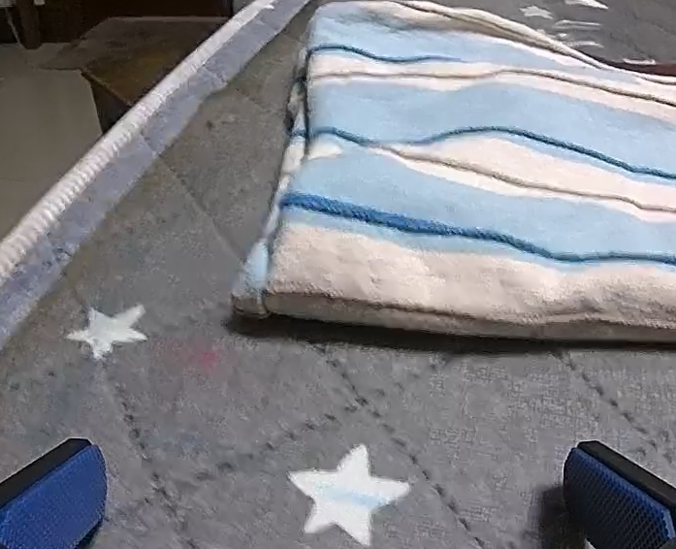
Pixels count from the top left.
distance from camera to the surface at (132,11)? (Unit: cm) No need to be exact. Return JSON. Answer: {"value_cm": 248}
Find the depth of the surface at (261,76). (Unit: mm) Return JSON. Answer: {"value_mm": 345}
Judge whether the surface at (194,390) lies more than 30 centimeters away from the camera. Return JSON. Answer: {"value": false}
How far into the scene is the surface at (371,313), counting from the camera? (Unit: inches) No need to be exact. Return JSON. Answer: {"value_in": 7}
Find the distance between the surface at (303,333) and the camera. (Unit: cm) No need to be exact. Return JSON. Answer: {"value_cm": 20}
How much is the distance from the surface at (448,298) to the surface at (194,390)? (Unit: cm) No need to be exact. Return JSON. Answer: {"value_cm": 7}
